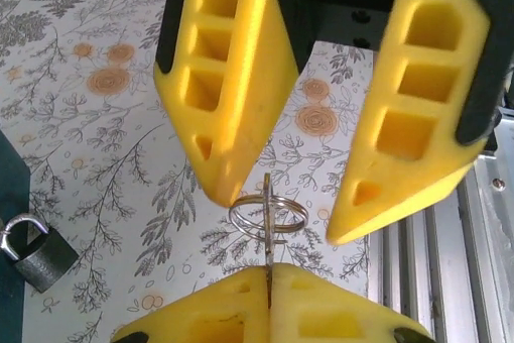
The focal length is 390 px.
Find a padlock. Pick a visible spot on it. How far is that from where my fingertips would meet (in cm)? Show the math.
Where the fingertips would meet: at (271, 286), depth: about 9.4 cm
Padlock: at (48, 257), depth: about 24.9 cm
Ahead = object depth - fingertip depth = 24.9 - 9.4 = 15.5 cm
Right of the fingertips: about -13.9 cm
Down from the fingertips: about 3.9 cm
Distance = sqrt(ahead^2 + right^2 + down^2) = sqrt(15.5^2 + (-13.9)^2 + 3.9^2) = 21.2 cm
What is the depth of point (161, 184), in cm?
31.3
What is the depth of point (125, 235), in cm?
28.5
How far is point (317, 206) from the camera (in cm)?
31.1
